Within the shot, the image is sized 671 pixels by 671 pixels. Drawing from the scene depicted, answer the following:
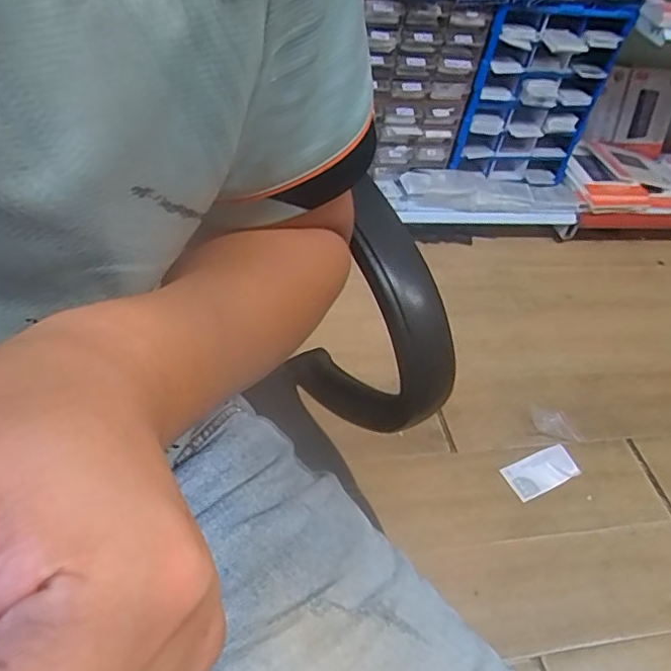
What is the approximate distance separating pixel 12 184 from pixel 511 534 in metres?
1.062

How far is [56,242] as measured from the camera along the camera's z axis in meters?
0.219

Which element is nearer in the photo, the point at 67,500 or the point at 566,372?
the point at 67,500

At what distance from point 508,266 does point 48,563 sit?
5.373ft

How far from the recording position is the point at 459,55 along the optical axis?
148.8 cm

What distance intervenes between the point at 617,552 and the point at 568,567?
100 mm

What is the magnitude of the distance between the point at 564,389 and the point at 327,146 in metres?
1.180

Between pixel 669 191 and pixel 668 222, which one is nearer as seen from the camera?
pixel 668 222

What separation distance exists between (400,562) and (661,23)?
1.543m

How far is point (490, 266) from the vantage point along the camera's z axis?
160.9 cm

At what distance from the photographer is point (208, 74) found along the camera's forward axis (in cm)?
21.4

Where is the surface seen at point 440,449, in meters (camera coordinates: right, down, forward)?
(0.207, 0.226, 1.181)

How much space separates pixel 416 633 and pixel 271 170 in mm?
288

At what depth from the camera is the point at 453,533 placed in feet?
3.532

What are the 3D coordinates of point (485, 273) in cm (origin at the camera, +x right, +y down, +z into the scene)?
(39.4, -16.2, 158.7)

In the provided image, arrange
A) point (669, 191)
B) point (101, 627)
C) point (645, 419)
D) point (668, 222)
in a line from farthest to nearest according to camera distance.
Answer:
point (669, 191) > point (668, 222) > point (645, 419) > point (101, 627)

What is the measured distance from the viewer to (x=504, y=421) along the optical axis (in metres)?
1.258

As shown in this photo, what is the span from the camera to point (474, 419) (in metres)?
1.257

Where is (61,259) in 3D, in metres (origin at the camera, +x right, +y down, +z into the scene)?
(-0.105, -0.029, 0.227)

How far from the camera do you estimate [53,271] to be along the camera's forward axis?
0.758 ft

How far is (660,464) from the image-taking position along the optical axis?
122.1cm

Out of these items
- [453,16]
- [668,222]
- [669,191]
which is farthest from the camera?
[669,191]

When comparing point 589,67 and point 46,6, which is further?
point 589,67
